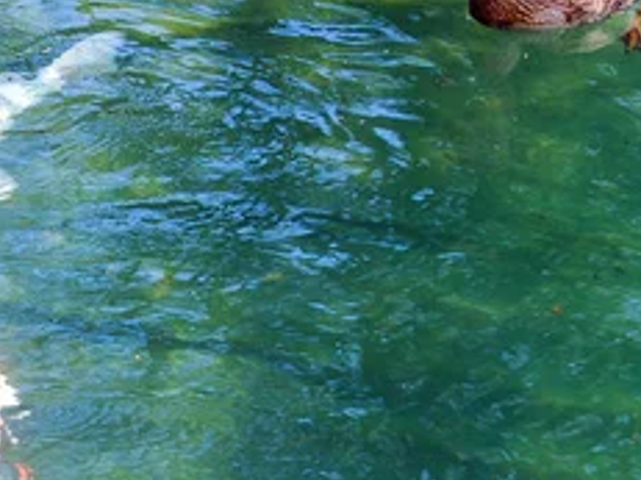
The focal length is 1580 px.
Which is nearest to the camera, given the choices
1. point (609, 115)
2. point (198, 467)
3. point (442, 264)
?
point (198, 467)

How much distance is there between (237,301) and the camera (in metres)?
5.65

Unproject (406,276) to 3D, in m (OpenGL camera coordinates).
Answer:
(0.31, -0.13, -5.82)

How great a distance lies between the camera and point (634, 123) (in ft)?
22.7

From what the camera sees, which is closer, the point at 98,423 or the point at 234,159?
the point at 98,423

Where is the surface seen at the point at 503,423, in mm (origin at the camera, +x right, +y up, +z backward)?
(585, -587, -5096)

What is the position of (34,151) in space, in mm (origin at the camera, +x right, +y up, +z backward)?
(-1178, 367, -6456)

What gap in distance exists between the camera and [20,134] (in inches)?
258

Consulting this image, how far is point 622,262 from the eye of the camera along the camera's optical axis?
5.92 metres

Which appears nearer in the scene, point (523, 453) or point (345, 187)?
point (523, 453)

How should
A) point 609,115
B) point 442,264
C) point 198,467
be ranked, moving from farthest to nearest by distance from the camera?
point 609,115
point 442,264
point 198,467

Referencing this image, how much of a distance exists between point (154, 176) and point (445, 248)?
1226 mm

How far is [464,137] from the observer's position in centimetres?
681

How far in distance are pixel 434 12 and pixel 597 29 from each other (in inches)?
32.7

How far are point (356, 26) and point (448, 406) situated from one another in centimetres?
290

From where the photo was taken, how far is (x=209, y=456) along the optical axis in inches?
194

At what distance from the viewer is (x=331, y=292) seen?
18.7ft

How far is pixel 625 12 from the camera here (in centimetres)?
807

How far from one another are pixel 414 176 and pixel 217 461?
195 cm

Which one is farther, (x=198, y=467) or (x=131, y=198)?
(x=131, y=198)

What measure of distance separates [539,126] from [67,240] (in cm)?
222

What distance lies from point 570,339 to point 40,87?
8.69 feet

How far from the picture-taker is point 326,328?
18.1 feet
